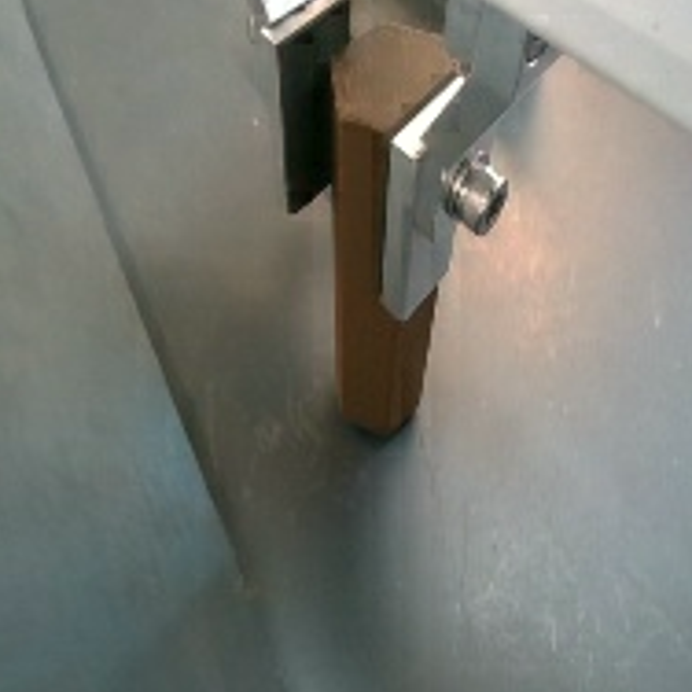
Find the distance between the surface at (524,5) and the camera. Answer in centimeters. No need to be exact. 7 centimeters
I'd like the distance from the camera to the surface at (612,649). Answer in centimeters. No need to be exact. 17 centimeters
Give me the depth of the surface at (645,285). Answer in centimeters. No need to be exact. 23 centimeters
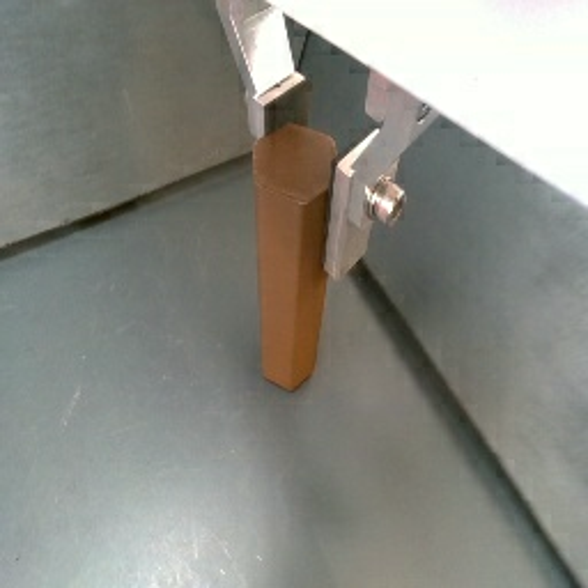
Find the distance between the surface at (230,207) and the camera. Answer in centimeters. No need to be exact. 26 centimeters
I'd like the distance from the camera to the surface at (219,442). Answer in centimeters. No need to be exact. 18 centimeters
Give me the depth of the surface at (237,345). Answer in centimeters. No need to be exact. 21 centimeters
